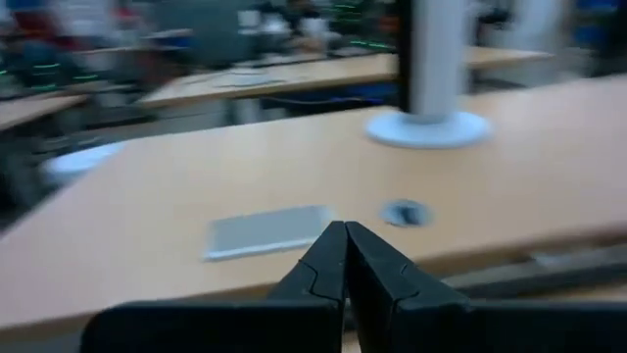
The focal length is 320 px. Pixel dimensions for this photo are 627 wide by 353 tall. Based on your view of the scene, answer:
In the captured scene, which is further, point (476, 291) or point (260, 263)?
point (260, 263)

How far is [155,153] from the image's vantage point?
825 mm

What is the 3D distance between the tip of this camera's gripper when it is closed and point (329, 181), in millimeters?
468

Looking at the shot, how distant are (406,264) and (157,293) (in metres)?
0.375

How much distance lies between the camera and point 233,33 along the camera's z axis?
9.876 ft

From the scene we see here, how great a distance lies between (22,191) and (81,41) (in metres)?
3.226

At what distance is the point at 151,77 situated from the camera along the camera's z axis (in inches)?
168.16

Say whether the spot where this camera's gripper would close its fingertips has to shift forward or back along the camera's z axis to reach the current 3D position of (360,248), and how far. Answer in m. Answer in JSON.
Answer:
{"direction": "back", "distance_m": 0.027}

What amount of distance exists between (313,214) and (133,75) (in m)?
4.737

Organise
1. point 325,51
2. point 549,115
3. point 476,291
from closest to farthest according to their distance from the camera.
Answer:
point 476,291, point 549,115, point 325,51

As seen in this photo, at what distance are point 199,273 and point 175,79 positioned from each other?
5.057 ft

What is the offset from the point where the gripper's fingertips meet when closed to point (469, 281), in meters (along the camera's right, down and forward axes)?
(0.155, 0.091, 0.229)

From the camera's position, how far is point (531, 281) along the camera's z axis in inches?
12.94

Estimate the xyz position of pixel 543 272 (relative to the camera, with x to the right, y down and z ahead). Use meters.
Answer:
(0.244, 0.099, 0.337)

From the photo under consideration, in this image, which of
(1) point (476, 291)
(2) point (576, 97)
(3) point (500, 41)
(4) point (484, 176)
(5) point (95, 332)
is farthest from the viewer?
(3) point (500, 41)

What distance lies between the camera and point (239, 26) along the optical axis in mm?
2973

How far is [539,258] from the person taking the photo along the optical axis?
0.373 m

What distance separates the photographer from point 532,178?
1.682 ft

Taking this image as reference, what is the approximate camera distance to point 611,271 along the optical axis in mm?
331

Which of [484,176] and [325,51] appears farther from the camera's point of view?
[325,51]

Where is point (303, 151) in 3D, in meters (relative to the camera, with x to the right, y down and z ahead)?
(-0.030, -0.064, 0.727)

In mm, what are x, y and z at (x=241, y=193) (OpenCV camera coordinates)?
(-134, 26, 571)

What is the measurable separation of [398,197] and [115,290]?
40.7cm

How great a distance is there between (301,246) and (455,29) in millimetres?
554

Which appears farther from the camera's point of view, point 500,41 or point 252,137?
point 500,41

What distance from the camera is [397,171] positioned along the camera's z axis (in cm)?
59.0

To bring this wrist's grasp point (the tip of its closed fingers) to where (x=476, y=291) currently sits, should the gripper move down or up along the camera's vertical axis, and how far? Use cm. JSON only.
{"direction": "down", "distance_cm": 9.5}
